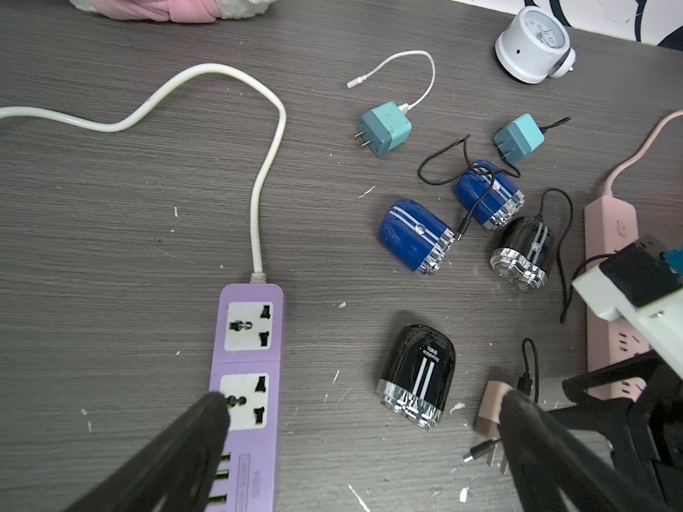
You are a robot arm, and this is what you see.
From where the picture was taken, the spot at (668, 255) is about 15 centimeters away.
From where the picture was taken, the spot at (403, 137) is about 32 centimeters away.
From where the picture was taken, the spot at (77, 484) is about 21 centimeters away.
